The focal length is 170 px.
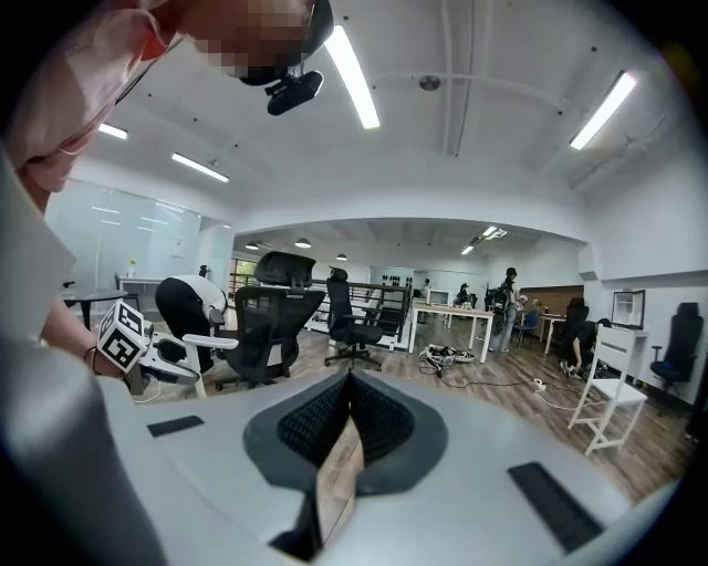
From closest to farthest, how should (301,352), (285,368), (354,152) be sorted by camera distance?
(285,368), (301,352), (354,152)

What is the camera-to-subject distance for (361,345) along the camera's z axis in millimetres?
1792

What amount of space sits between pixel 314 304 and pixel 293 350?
0.407 metres

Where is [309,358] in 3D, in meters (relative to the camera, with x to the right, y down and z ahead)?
(-0.533, 0.863, 1.876)

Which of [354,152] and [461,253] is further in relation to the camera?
[461,253]

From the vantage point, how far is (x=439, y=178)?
227.5 centimetres

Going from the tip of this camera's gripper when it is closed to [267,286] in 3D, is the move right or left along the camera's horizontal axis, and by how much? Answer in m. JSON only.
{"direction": "left", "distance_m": 0.387}

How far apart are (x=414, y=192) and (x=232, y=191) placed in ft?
15.971

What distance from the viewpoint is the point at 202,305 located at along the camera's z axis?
115.7 centimetres

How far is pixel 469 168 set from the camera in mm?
2087

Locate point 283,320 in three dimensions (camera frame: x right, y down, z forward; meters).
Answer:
(-0.386, 0.184, 0.874)

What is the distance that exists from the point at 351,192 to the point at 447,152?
6.046ft

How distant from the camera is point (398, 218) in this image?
2.547m

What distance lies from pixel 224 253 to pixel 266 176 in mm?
2291

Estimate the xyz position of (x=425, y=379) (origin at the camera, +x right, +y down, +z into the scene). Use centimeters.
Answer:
(77.4, 100.7, 159.2)

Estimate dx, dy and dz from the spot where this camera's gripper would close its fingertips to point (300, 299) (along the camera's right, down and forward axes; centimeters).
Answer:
(-26.8, 1.0, 73.0)

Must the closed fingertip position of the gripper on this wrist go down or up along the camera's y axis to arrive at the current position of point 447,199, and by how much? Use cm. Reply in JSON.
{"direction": "up", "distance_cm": 142.3}

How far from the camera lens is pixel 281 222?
10.999ft

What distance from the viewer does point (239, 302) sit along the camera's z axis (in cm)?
66.4

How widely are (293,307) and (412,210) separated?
240.8cm

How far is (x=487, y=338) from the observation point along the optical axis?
1955 mm

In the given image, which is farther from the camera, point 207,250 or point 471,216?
point 207,250

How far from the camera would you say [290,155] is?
2.834 meters

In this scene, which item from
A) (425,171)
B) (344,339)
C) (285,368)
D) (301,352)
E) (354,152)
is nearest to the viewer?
(285,368)

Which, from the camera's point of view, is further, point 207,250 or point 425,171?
point 207,250

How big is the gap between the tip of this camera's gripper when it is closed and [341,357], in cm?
184.8

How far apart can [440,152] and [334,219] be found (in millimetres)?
2267
